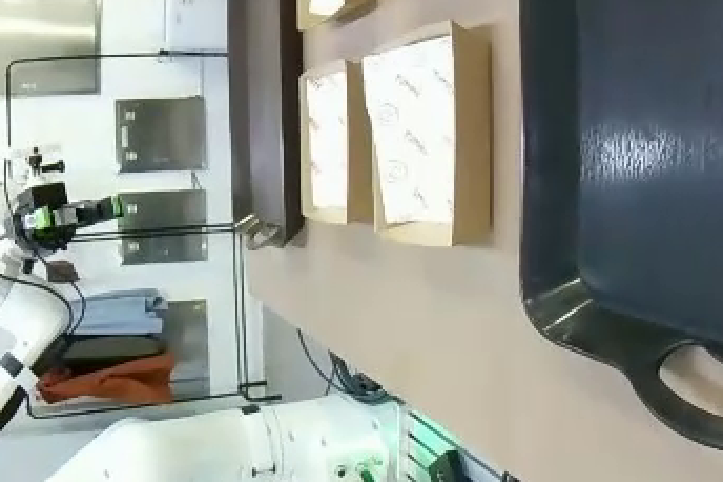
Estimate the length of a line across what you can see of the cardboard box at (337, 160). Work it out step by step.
Actual span ≈ 14.7 cm
Edge pixels: (337, 64), (337, 222)
Apparent span = 222 - 64 = 158 px
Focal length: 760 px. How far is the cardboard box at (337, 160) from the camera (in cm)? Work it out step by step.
Depth = focal length · actual span / apparent span = 760 · 14.7 / 158 = 70.7 cm
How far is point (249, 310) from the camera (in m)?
4.570
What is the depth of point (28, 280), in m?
1.000
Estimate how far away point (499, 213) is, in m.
0.466
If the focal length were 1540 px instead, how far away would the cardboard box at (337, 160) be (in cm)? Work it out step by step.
Depth = focal length · actual span / apparent span = 1540 · 14.7 / 158 = 143.3 cm
